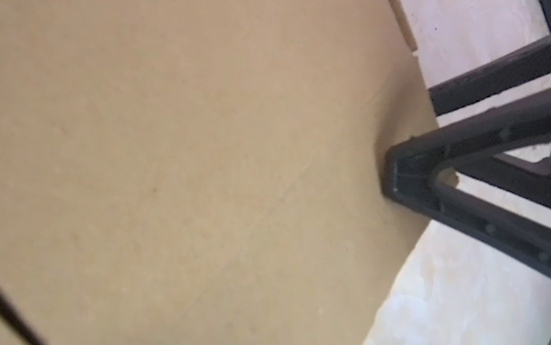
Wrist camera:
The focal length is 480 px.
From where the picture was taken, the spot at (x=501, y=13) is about 39.2 cm away.
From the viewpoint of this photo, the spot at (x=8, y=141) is 7.1 cm away.
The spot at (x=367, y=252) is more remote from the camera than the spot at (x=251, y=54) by 2.3 cm.
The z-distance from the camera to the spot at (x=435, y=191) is 14.4 cm.
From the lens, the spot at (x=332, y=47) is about 13.7 cm away.
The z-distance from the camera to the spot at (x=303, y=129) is 12.1 cm.
